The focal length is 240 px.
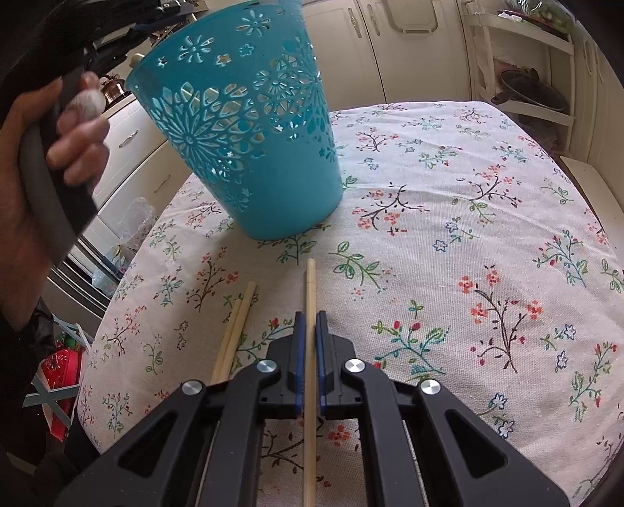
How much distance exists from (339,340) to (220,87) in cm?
13.1

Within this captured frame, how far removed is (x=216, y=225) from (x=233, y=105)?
0.149 m

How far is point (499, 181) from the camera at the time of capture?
146mm

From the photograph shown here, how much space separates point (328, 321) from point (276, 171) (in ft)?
0.306

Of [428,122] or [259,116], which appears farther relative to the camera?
[428,122]

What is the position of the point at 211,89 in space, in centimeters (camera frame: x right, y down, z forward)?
(-4.9, -8.4, 8.7)

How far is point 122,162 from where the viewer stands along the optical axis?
82.7 centimetres

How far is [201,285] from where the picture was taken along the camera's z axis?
18.1 cm

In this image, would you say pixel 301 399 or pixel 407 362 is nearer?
pixel 301 399

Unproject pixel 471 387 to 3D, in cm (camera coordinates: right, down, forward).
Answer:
(7.2, 5.8, 8.0)

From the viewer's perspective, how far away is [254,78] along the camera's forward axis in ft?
0.297

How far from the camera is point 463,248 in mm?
127

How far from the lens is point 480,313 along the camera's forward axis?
0.100 meters

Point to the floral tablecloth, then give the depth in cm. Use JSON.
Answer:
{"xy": [468, 233], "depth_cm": 13.1}

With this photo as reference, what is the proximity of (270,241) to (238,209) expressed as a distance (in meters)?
0.038

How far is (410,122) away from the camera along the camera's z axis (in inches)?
9.56

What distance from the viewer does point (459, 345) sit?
0.096 metres

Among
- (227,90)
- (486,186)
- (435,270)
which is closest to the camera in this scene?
(227,90)
